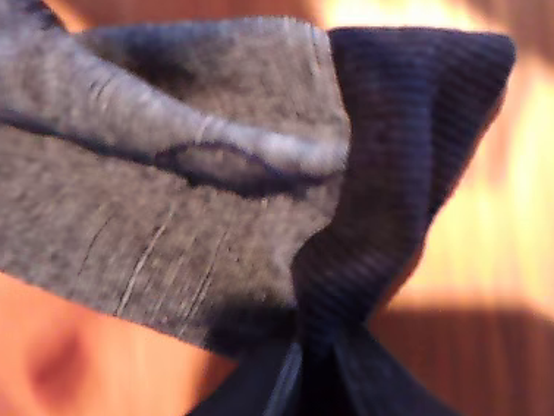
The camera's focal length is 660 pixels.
Checking: how far is the spot at (12, 340) from my camera right now, in inches? Answer in a sentence. Answer: The depth is 6.0 inches.
Estimate the distance from the camera to the spot at (282, 324). Report lengths in inches. Tell me briefly. Answer: 5.4 inches or so.
I want to know how far the spot at (244, 301) is from the camera. Report lengths in inches. Tell me briefly. Answer: Approximately 5.5 inches.
Ranking the spot at (49, 119) and the spot at (246, 400) by distance from the camera, which comes out farther? Answer in a sentence. Answer: My answer is the spot at (49, 119).
Report the depth value at the spot at (371, 327). Report lengths in inches. Answer in a sentence. Answer: I'd say 5.4 inches.
Compute the depth of the spot at (32, 153) in camera coordinates. Report lengths in inches. Tell me briefly. Answer: Roughly 5.8 inches.
Any idea how far the spot at (246, 400) is from the spot at (32, 153), in inches? Tell me briefly. Answer: Best guess: 3.2 inches.
